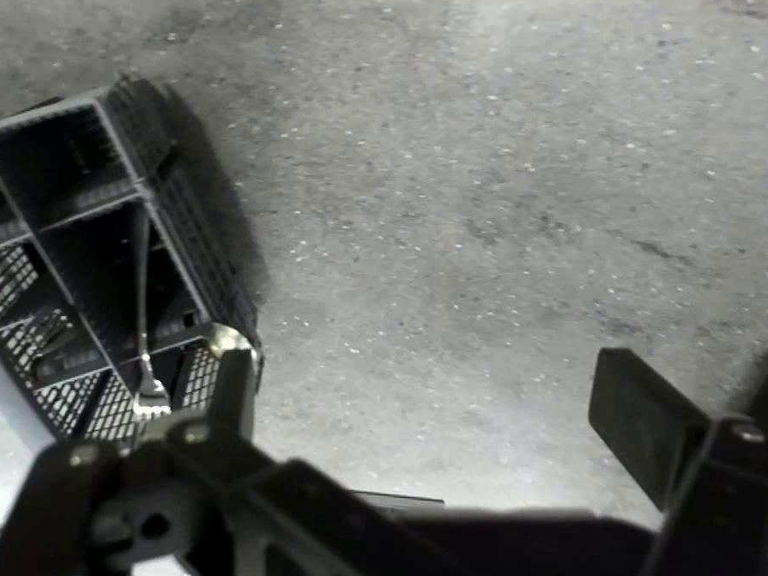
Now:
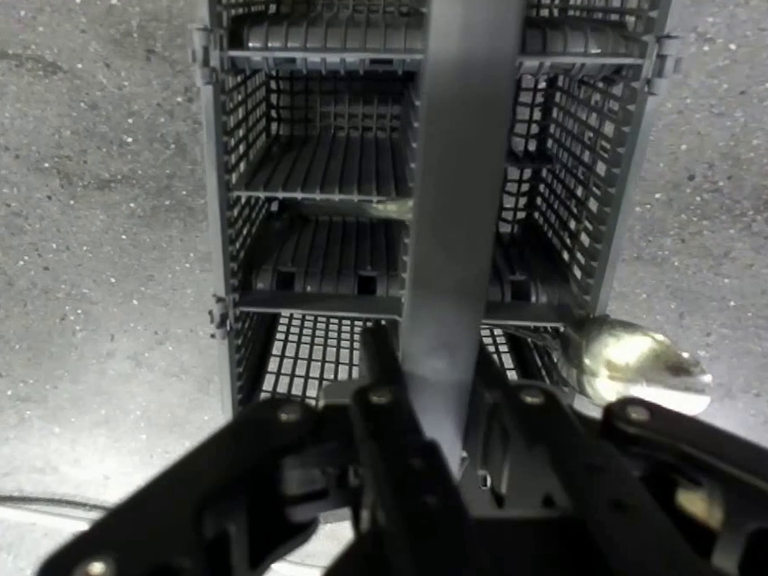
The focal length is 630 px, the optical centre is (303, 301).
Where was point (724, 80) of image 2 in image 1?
[411, 268]
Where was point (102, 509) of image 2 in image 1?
out of view
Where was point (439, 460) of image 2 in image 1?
on the gripper
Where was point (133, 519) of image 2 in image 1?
on the gripper
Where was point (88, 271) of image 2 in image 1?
out of view
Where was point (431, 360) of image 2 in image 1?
moved
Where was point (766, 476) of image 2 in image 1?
on the gripper
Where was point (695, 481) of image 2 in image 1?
on the gripper
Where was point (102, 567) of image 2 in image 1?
on the gripper
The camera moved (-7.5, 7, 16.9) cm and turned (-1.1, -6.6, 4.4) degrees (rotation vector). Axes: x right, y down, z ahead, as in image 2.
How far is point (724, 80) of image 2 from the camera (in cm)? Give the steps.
In image 1: (411, 268)
Lens distortion: small
With the camera's turn undone = (411, 268) rotated by (1.1, 6.6, -4.4) degrees = (484, 244)
Parallax in x = 484 − 724 = -240 px
Pixels from centre = 484 − 303 = 181 px
Depth = (focal length × move right − pixels from centre × move ahead) ÷ parallax = (630 × (-7.5) − 181 × 16.9) ÷ (-240) = (-4725 − 3058.9) ÷ (-240) = -7783.9 ÷ (-240) = 32.4 cm
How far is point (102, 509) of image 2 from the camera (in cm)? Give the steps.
In image 1: out of view, so can't triangulate
Estimated depth ≈ 52.2 cm
